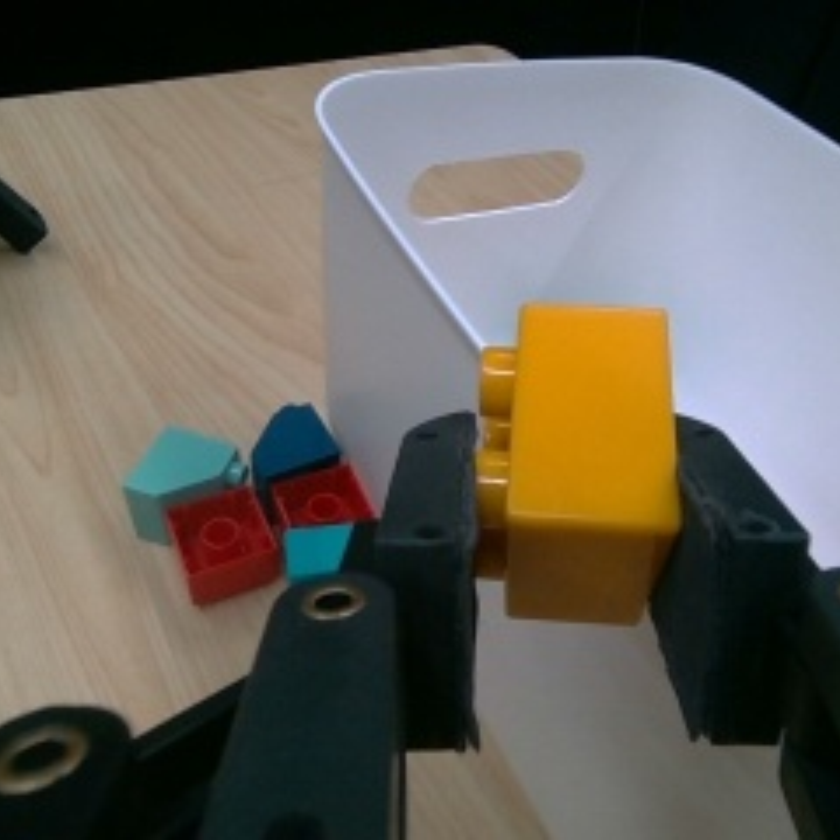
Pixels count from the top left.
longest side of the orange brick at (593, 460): 4 centimeters
